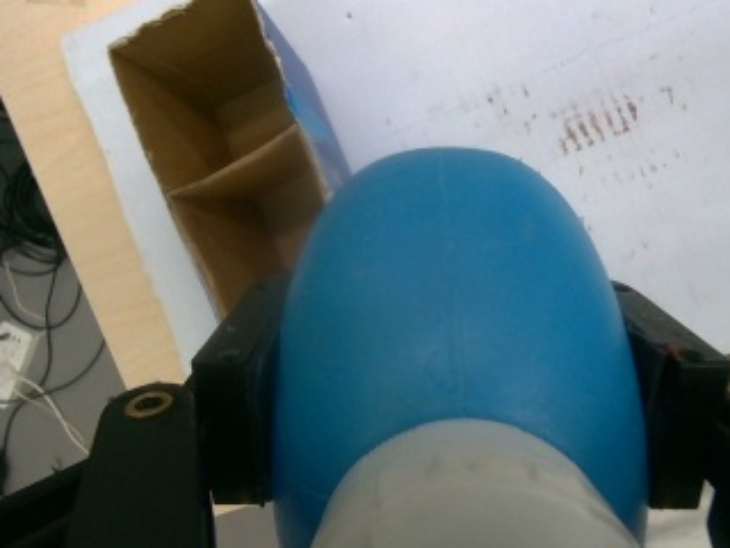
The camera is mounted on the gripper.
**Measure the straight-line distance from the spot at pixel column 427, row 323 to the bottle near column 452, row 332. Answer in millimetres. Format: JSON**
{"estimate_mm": 4}

